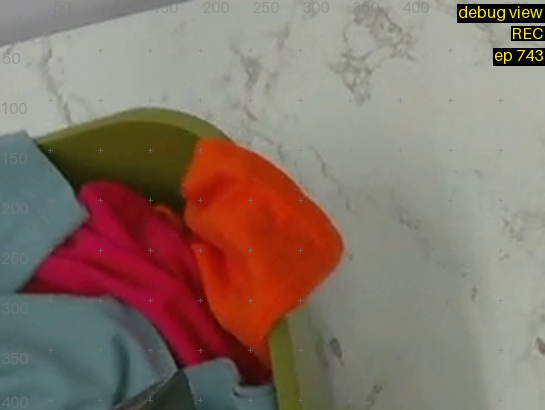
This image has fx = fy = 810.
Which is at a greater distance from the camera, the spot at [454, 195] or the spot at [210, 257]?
spot at [454, 195]
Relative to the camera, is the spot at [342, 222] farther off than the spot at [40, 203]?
Yes.
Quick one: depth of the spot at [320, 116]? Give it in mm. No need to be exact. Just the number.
595
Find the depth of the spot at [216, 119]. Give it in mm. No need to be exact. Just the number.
623
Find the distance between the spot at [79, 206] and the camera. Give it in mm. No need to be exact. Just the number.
418
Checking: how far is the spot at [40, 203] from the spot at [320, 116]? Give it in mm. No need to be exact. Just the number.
237
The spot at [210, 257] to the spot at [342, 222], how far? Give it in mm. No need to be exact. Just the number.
193
